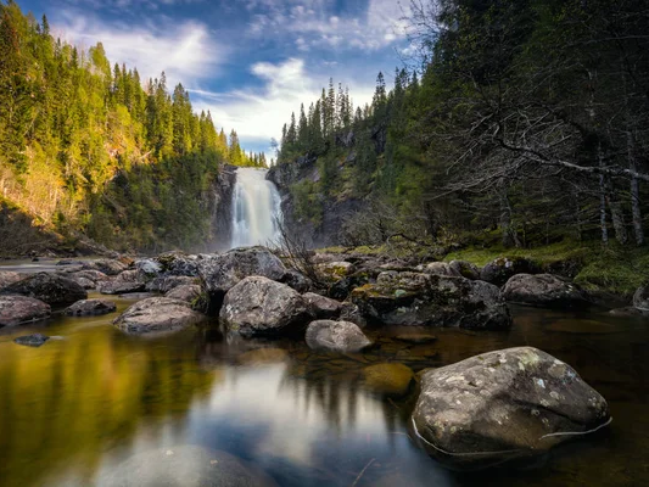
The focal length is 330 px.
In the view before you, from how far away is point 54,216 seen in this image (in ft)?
132

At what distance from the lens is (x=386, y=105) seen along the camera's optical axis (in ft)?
229

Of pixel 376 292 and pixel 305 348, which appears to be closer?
pixel 305 348

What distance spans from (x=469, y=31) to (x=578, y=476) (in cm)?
650

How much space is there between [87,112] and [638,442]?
70010 millimetres

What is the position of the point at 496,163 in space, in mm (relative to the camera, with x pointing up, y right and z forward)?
(1264, 2723, 5228)

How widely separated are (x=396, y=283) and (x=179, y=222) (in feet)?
206

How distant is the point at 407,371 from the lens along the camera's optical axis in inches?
174

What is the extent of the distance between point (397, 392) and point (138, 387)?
3.17 m

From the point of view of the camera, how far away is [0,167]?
36.2m

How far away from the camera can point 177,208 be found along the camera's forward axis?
64.2 m

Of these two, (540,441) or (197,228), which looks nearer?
(540,441)

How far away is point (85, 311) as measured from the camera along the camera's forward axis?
8.56 metres

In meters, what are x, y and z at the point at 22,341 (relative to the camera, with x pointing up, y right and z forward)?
(-1.73, -5.31, 6.01)

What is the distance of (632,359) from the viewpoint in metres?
4.50

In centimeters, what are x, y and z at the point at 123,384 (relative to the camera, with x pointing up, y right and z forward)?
(-179, -255, 431)

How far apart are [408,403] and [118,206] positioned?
61087 millimetres

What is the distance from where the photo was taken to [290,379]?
4.48m

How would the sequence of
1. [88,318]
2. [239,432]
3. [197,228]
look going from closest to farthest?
[239,432]
[88,318]
[197,228]

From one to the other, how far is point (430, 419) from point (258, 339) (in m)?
4.31

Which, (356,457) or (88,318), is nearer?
(356,457)

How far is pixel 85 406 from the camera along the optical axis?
368cm

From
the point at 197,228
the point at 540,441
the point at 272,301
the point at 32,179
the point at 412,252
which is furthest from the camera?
the point at 197,228
